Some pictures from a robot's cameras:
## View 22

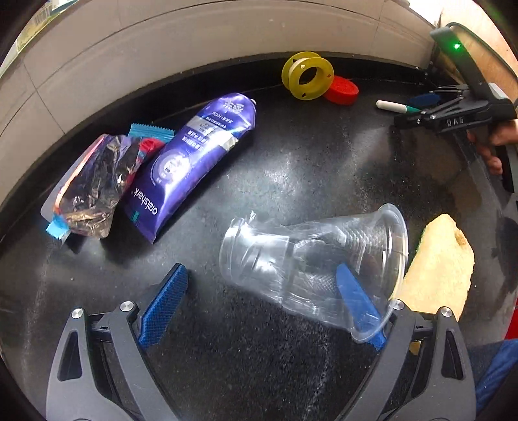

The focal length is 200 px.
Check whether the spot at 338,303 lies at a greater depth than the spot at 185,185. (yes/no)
no

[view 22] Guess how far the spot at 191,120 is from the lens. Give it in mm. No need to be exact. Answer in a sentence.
The spot at 191,120 has a depth from the camera of 150 mm.

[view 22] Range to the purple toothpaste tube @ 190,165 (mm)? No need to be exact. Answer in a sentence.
The scene depth at the purple toothpaste tube @ 190,165 is 134 mm.

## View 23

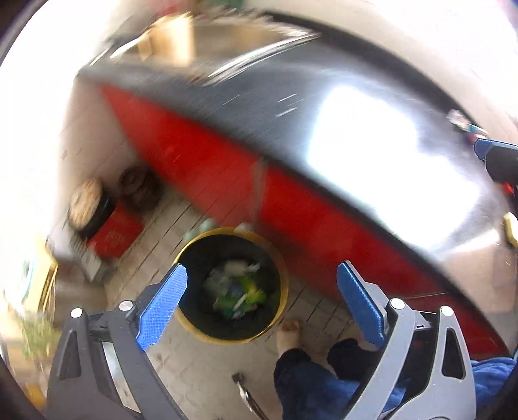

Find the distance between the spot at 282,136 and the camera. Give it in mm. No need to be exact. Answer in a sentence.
The spot at 282,136 has a depth from the camera of 191 mm.

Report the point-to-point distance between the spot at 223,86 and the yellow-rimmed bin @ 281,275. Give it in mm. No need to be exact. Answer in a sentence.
From the spot at 223,86 to the yellow-rimmed bin @ 281,275 it is 359 mm.

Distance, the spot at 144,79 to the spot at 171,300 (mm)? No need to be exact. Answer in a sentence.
A straight line from the spot at 144,79 to the spot at 171,300 would be 343 mm long.

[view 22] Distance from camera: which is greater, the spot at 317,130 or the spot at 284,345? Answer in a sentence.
Checking the spot at 317,130 against the spot at 284,345, the farther from the camera turns out to be the spot at 317,130.

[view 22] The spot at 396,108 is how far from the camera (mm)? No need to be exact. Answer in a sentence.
As far as I can tell, the spot at 396,108 is 196 mm from the camera.

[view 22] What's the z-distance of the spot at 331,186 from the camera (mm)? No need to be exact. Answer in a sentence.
Measured from the camera, the spot at 331,186 is 147 mm away.

